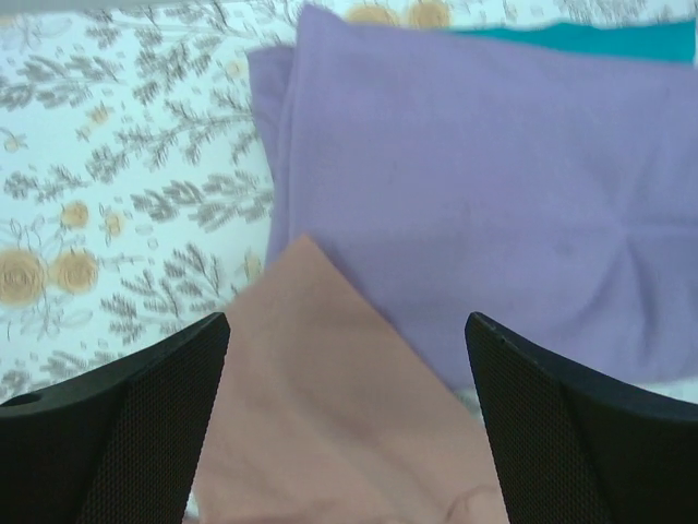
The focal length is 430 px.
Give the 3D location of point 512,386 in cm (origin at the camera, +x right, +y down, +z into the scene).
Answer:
(4.1, 3.0, 10.7)

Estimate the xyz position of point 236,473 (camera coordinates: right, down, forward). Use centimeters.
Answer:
(-7.5, 13.6, 28.1)

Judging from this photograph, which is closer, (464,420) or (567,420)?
(567,420)

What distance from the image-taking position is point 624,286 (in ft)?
0.771

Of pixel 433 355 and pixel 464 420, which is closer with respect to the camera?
pixel 433 355

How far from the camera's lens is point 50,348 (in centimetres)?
28.5

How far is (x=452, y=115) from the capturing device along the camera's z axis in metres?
0.237

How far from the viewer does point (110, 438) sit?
0.077m

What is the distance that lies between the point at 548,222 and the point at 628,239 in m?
0.048

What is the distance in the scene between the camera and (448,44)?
233 millimetres

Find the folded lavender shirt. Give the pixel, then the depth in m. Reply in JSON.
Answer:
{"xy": [480, 197], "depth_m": 0.239}

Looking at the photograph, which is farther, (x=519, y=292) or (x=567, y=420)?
(x=519, y=292)

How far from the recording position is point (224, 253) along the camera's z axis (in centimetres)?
28.5

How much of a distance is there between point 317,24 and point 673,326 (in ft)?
0.823

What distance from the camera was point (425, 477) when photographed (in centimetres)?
27.9

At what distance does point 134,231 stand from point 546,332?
0.266 metres

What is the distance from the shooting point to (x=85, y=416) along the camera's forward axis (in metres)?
0.070

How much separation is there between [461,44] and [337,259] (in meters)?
0.137
